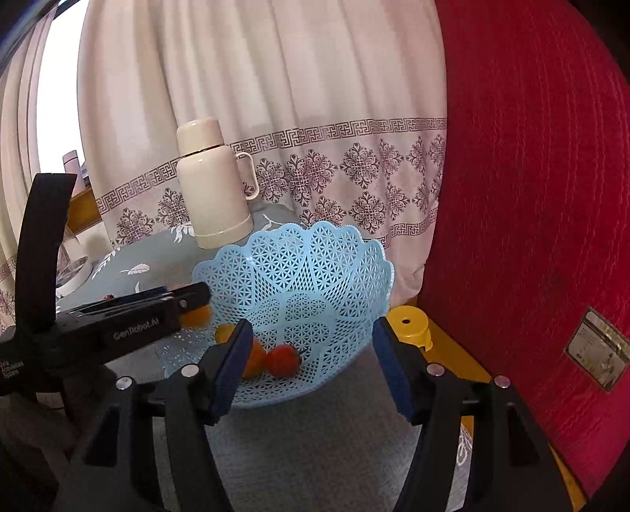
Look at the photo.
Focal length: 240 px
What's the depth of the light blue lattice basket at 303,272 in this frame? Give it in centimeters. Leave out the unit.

28.0

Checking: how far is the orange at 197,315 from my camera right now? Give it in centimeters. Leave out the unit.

16.5

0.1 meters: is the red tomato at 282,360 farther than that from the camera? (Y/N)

Y

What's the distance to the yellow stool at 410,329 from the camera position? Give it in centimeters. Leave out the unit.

90.6

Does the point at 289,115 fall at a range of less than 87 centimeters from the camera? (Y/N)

Y

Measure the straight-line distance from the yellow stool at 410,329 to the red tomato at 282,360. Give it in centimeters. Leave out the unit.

87.3

